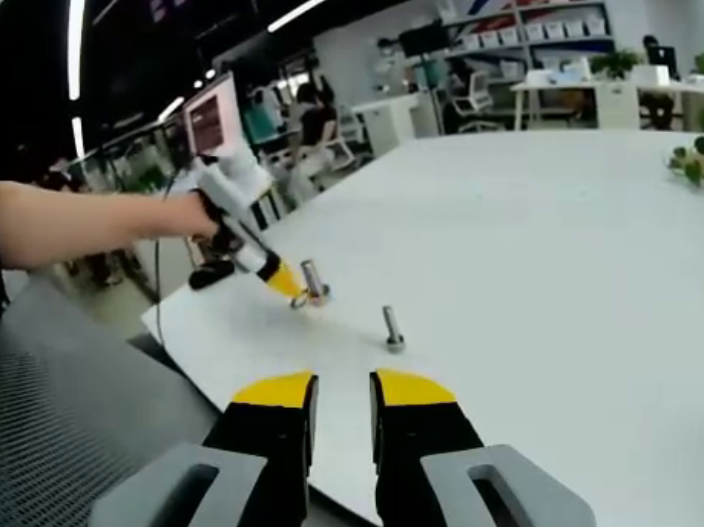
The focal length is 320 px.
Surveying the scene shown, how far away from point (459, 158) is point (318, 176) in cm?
183.3

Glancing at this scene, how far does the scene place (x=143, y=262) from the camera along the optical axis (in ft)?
6.25

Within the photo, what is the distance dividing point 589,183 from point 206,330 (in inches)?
30.98

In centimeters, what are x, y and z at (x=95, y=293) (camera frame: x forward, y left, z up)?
(286.5, 291.2, -44.1)

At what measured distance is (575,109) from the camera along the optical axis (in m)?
3.33

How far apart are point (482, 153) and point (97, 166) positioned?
4991mm

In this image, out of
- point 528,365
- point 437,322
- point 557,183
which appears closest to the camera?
point 528,365

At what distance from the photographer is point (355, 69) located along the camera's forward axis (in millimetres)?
5131

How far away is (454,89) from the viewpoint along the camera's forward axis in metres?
4.22

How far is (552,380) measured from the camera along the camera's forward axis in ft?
0.82

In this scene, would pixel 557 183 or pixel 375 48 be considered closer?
pixel 557 183

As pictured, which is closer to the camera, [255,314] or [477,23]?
[255,314]

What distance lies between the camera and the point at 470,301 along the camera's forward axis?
1.258ft

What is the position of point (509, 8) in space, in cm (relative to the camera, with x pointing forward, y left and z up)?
(352.2, -266.5, 395.7)

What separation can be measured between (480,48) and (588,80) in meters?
2.81

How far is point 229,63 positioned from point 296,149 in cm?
95.8

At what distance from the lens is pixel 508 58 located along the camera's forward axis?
4024 mm

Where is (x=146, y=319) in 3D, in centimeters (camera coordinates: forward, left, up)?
(55.9, 41.3, -12.6)

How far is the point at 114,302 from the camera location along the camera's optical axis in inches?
100.00

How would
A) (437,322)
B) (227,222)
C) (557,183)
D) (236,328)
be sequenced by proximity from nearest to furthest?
1. (227,222)
2. (437,322)
3. (236,328)
4. (557,183)

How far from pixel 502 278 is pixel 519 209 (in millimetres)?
214

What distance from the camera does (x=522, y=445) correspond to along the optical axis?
0.689 feet
